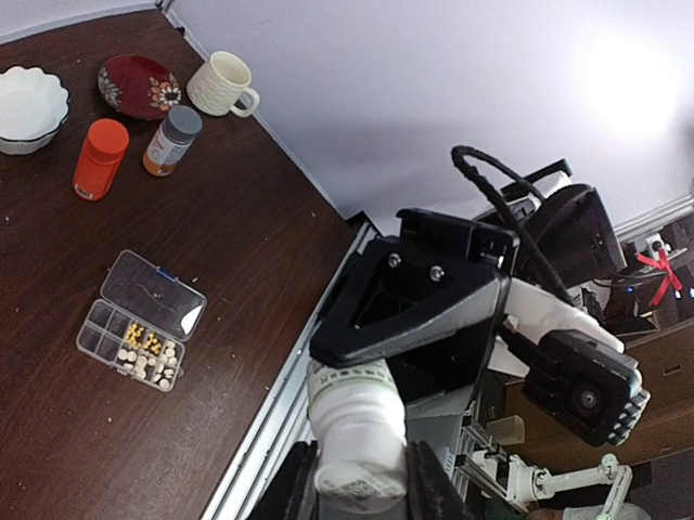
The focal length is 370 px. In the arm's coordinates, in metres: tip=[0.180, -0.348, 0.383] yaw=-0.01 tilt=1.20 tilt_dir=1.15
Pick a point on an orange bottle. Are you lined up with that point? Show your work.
Orange bottle: at (106, 140)
Spot straight below the gripper: (361, 460)
Gap right in the picture ≈ -0.145 m
Gap up in the picture ≈ 0.294 m
Picture right, in the arm's axes = (cos(yaw), sin(yaw)) = (cos(-0.01), sin(-0.01)) = (1.000, -0.010)
Picture up, in the arm's axes = (-sin(yaw), cos(yaw)) = (0.010, 1.000)
Move = gap right * picture right + gap up * picture up = -0.145 * (1.000, -0.010) + 0.294 * (0.010, 1.000) = (-0.142, 0.295) m
Goal = tip + move = (0.180, -0.348) + (-0.142, 0.295) = (0.038, -0.053) m
Distance to move = sqrt((-0.142)^2 + 0.295^2) = 0.327 m
Lined up (within 0.02 m)? 0.327 >= 0.02, so no
